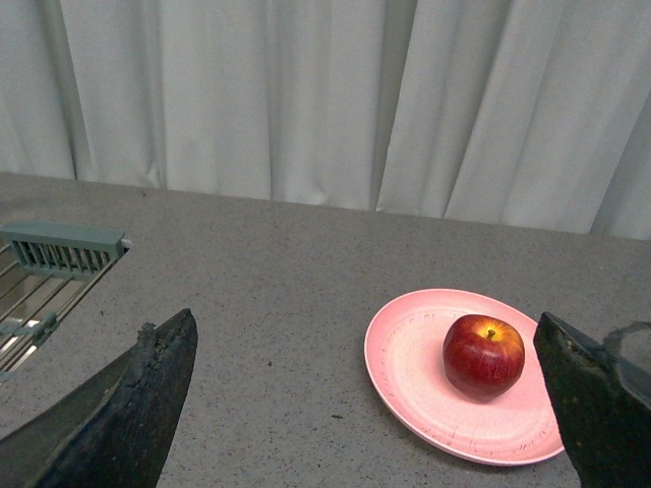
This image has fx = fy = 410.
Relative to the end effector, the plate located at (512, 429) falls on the right.
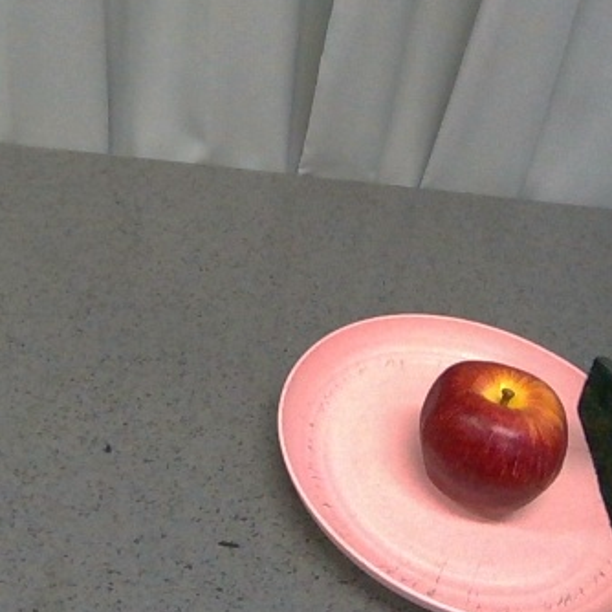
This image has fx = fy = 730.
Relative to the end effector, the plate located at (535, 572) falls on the right.
